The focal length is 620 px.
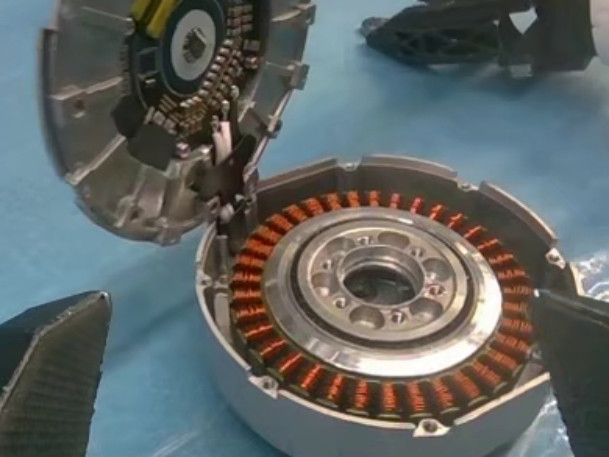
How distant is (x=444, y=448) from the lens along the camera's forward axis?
0.127m

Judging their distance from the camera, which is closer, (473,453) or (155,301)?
(473,453)

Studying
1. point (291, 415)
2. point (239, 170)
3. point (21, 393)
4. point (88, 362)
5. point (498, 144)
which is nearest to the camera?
point (21, 393)

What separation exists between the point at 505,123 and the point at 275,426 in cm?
18.4

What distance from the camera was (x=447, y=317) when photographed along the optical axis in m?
0.148

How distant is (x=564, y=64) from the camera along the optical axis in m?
0.272

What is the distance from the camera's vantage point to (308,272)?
0.157m

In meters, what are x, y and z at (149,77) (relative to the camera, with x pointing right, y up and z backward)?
(-0.033, 0.032, -0.130)

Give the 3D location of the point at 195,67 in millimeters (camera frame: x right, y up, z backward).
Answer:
(-25, 37, -143)

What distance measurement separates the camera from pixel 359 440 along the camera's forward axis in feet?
0.408

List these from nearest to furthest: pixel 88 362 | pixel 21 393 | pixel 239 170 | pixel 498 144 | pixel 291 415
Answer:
pixel 21 393
pixel 88 362
pixel 291 415
pixel 239 170
pixel 498 144

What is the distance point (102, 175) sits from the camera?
0.393 feet

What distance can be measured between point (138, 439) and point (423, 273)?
0.083m

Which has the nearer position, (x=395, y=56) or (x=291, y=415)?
(x=291, y=415)

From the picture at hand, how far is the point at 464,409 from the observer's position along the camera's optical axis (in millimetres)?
134

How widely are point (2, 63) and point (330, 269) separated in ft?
0.717

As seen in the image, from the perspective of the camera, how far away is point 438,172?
7.31 inches

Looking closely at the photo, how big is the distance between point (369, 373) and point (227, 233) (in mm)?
56

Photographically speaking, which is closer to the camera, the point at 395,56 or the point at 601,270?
the point at 601,270

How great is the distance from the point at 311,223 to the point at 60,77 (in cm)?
8.7

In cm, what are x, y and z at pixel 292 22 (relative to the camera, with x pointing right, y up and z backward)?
(-0.3, 5.5, -16.5)

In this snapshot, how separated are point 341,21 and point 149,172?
0.233m

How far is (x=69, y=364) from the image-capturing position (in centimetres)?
8.3
